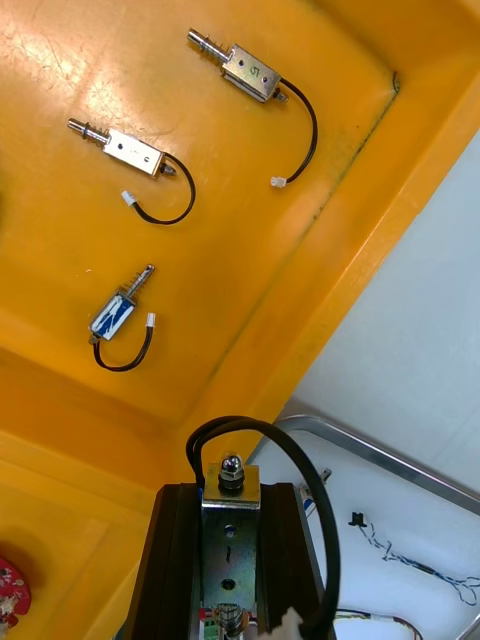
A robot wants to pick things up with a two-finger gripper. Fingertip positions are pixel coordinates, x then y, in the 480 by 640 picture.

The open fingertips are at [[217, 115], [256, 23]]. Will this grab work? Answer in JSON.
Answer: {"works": true}

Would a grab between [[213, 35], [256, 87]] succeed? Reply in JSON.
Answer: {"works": false, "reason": "too_narrow"}

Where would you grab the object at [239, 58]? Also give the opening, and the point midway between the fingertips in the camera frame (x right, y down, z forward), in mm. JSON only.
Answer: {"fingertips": [[214, 95], [248, 33]], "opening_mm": 37, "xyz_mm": [1, -136, 216]}

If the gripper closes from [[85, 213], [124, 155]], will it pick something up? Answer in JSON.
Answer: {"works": false, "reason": "finger_hits_object"}

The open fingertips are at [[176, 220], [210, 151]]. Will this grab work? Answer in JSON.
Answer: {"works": false, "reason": "misses"}

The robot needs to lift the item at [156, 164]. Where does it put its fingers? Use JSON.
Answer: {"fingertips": [[112, 178], [136, 116]]}

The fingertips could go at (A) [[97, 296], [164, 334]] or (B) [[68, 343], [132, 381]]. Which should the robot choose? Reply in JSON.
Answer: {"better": "A", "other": "slips"}

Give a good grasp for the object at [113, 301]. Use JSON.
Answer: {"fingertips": [[91, 290], [168, 342]]}

